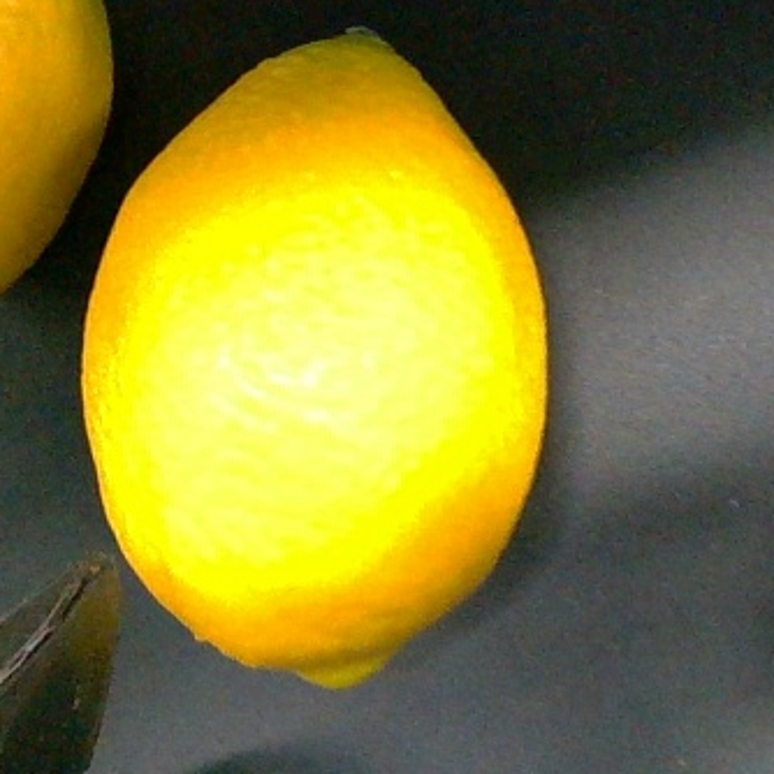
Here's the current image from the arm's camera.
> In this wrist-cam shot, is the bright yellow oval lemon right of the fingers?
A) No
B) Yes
A) No
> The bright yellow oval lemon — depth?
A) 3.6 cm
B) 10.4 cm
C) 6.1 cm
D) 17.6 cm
B) 10.4 cm
